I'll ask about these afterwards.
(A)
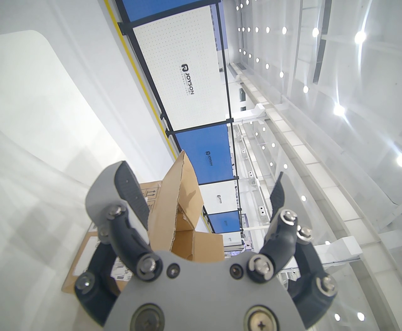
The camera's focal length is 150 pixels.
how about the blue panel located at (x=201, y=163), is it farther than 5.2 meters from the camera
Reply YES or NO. NO.
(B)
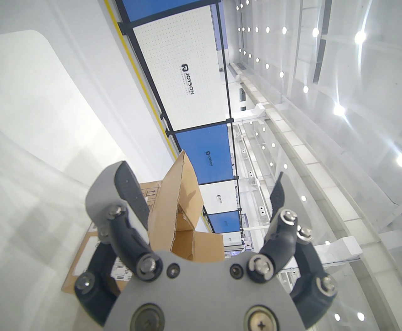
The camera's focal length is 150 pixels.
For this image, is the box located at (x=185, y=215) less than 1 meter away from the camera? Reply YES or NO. YES.
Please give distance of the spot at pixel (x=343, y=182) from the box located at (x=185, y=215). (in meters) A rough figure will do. 6.0 meters.
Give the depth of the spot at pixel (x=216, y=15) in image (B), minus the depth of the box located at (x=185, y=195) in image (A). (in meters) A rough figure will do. 1.2 meters.
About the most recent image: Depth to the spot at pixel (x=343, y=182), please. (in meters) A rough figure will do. 4.5 meters.
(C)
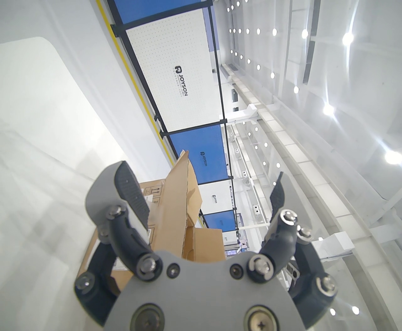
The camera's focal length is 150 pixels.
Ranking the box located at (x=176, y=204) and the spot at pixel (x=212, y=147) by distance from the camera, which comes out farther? The spot at pixel (x=212, y=147).
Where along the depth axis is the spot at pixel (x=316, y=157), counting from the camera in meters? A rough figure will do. 5.2 meters.
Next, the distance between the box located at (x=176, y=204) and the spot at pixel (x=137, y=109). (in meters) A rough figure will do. 2.1 meters.
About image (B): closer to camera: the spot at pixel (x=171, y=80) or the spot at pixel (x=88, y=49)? The spot at pixel (x=88, y=49).
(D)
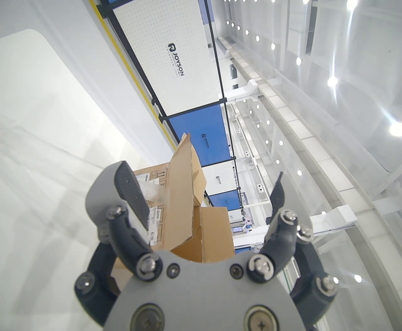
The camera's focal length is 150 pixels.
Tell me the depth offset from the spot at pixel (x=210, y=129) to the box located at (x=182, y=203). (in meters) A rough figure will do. -2.6 meters.
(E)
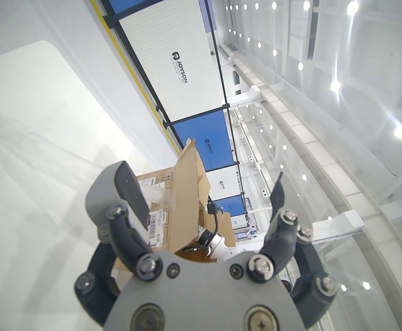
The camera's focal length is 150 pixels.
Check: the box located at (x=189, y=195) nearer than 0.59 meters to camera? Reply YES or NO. YES.
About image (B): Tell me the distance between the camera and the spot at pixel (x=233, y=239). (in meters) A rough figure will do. 5.4 meters.
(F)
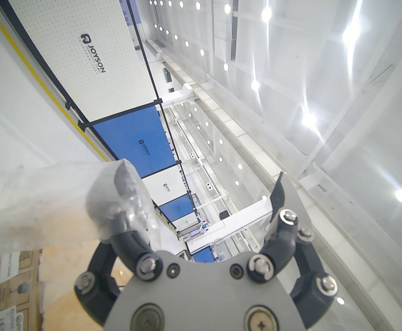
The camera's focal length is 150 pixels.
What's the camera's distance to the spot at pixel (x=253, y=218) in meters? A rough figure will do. 6.1 meters.
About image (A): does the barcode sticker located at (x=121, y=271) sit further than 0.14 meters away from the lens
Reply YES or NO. YES.
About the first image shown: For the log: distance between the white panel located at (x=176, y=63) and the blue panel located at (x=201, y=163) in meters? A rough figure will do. 1.8 meters.
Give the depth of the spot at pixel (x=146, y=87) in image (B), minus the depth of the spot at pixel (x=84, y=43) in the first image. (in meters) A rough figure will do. 1.0 meters.
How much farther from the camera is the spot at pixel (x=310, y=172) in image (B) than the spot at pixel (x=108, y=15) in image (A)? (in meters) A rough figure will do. 3.8 meters.
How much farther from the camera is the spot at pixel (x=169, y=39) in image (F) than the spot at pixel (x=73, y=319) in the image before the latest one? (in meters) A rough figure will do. 9.3 meters.
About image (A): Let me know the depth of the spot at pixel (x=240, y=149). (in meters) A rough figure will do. 7.6 meters.
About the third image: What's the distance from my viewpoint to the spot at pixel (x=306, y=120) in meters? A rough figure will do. 5.2 meters.
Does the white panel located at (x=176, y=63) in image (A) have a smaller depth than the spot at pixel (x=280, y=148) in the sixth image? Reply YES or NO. YES.
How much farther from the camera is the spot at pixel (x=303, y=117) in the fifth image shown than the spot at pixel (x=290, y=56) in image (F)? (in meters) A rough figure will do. 1.1 meters.
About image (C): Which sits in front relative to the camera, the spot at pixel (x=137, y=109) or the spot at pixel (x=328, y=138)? The spot at pixel (x=137, y=109).
